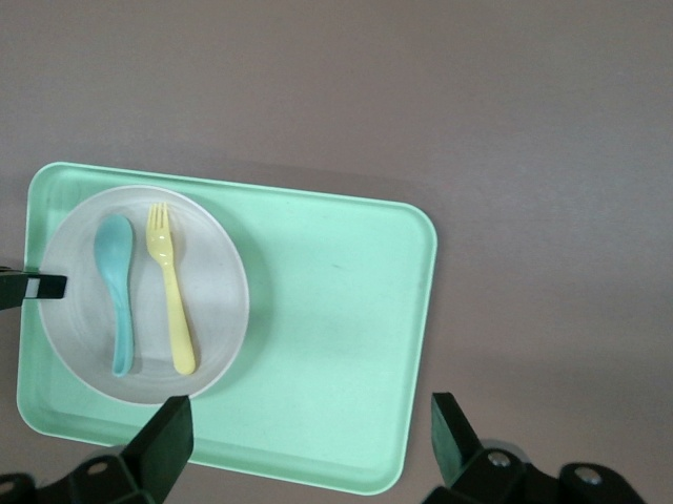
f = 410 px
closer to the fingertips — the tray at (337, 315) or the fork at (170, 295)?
tray
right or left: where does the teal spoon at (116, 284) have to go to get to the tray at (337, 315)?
right
